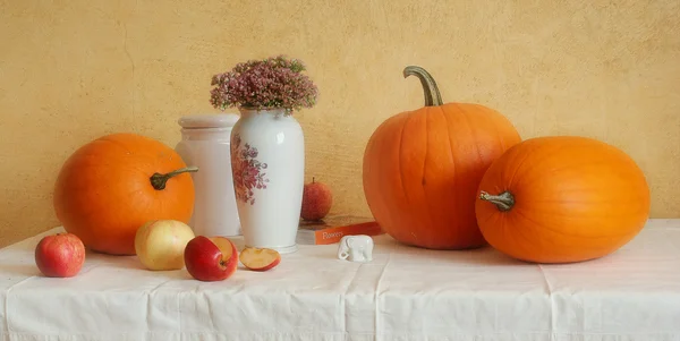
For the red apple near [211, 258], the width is 7cm.
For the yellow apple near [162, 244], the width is 8cm.
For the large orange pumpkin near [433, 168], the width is 21cm.
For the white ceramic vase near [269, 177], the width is 10cm.
